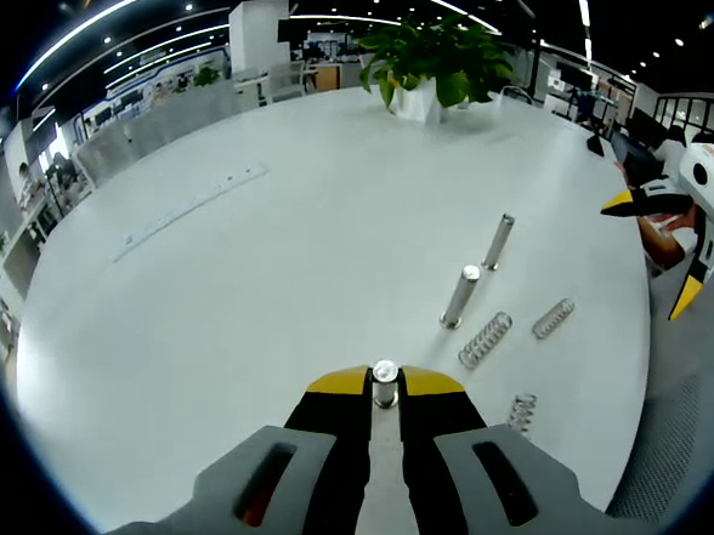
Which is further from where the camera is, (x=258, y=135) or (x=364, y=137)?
(x=258, y=135)

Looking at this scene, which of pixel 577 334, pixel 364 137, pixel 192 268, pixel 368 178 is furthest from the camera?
pixel 364 137

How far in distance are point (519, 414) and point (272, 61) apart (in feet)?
18.297

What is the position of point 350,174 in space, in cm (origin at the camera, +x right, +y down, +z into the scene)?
(-1.1, -13.5, 35.6)

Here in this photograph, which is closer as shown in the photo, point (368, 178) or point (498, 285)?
point (498, 285)

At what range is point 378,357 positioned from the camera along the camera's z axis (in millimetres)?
173

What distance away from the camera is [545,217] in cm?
27.6

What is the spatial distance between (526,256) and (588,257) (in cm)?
10.5

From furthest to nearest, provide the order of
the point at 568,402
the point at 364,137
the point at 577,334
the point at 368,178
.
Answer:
the point at 364,137 → the point at 368,178 → the point at 577,334 → the point at 568,402

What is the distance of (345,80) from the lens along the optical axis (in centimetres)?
388.1

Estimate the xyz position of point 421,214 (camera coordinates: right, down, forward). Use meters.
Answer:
(0.074, -0.061, 0.283)

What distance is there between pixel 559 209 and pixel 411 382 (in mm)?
368

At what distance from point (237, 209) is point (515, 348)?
345mm

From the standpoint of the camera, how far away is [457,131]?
50.9 cm

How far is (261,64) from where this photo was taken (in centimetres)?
349.2

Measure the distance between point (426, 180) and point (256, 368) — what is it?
12.28 inches

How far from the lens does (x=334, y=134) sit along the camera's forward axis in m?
0.490

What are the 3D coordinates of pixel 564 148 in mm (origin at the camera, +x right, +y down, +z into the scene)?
(612, -353, 518)

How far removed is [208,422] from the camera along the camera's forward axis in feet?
0.448

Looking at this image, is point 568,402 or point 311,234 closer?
point 568,402

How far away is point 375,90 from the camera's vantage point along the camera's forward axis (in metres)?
0.939

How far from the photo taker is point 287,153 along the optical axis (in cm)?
42.8

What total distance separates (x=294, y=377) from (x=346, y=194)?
9.02 inches
